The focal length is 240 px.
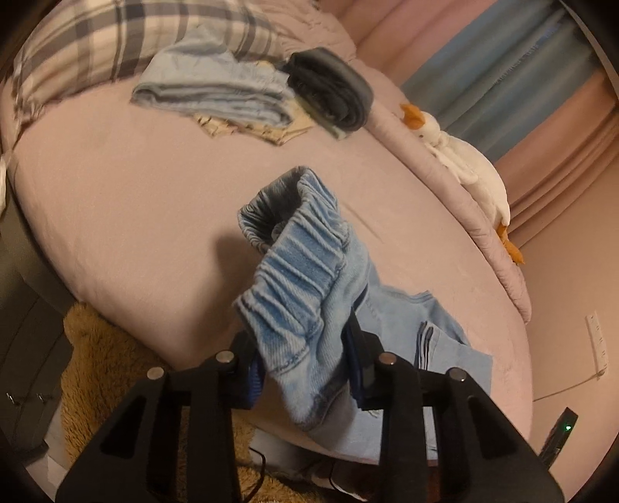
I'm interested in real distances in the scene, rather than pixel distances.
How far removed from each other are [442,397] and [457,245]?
607 mm

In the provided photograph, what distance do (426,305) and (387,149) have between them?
503 mm

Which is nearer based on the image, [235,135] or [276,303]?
[276,303]

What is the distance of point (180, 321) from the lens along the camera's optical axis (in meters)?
0.142

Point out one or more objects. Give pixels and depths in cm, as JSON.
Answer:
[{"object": "ribbed elastic waistband", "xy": [298, 271], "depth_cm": 9.2}]

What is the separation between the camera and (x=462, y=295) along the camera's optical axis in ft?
1.368

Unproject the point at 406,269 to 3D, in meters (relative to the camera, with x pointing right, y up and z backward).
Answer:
(0.142, -0.024, -0.330)

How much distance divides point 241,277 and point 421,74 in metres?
1.526

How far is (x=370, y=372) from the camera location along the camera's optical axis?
0.072m

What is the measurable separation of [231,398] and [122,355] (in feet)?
0.386

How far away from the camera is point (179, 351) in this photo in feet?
0.453

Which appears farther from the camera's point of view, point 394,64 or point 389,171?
point 394,64

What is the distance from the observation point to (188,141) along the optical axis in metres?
0.221

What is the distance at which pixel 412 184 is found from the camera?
56.6 cm

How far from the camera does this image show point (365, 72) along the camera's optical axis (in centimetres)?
88.0

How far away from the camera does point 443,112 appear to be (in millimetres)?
1081

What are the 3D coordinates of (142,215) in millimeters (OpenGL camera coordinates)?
(-136, 30, -157)

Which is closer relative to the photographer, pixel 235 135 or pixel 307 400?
pixel 307 400
